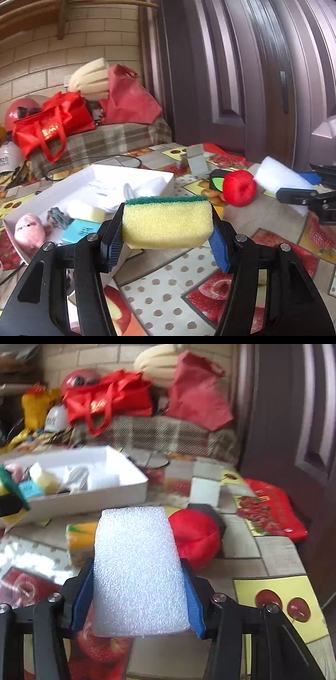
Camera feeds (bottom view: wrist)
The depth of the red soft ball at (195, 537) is 18.9 cm.
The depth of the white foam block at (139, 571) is 10.6 cm.
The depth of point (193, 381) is 60.6 cm.
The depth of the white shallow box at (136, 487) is 30.1 cm.
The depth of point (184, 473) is 48.3 cm.
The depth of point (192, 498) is 35.3 cm.
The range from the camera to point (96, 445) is 75.3 cm.
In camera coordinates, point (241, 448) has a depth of 71.6 cm.
